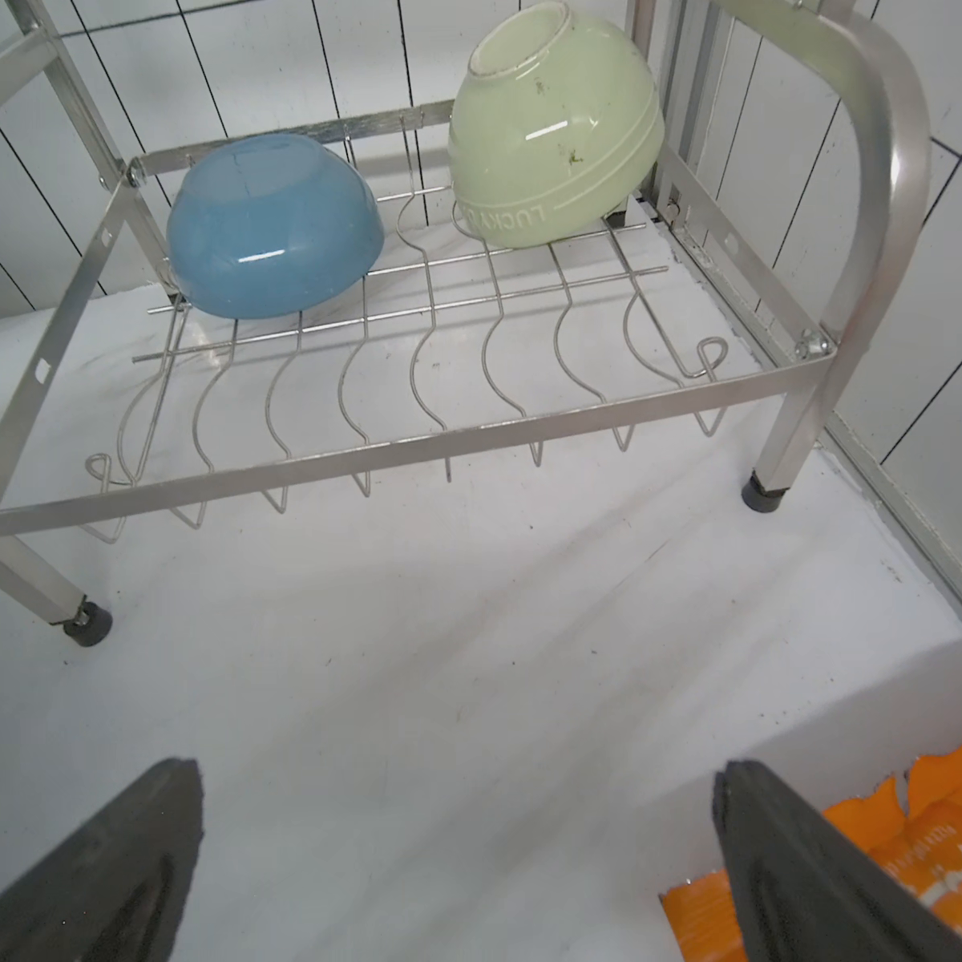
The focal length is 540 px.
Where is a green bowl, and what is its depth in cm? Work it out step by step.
Location: (554, 122)
Opposite edges: (449, 156), (653, 83)
Apparent size = sqrt((653 - 449)^2 + (156 - 83)^2) = 217 px
Physical size: about 10.2 cm
Distance from the camera = focal length * physical size / apparent size = 540 * 10.2 / 217 = 25.4 cm
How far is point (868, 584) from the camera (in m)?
0.23
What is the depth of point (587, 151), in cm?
25.0
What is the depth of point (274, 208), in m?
0.26
